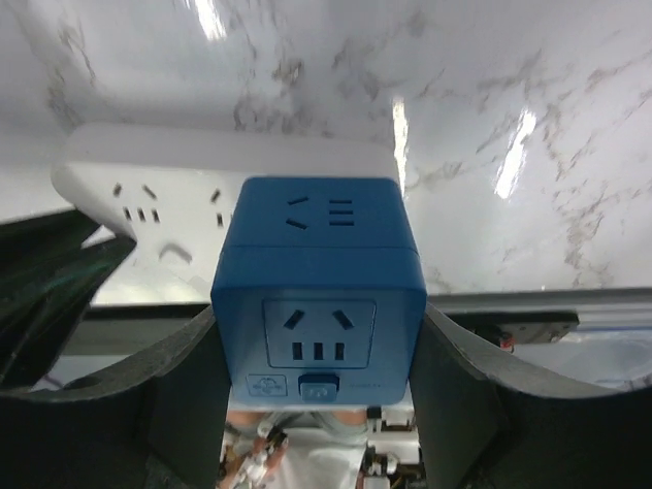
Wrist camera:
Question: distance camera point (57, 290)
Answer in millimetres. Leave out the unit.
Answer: 169

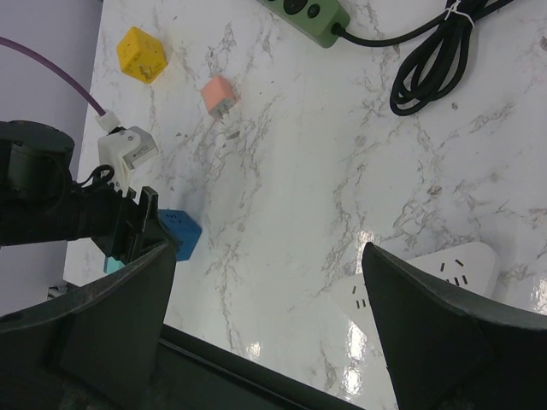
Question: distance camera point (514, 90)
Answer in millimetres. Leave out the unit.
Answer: 294

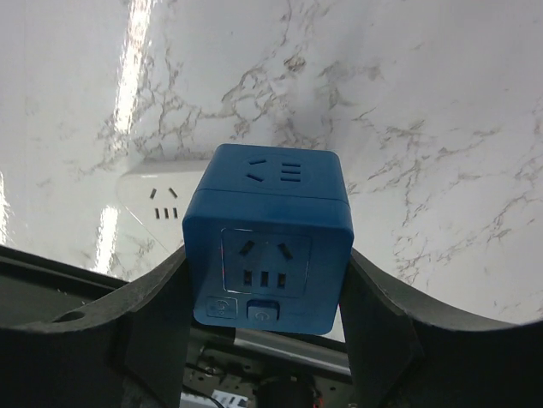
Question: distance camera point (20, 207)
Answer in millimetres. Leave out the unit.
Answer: 267

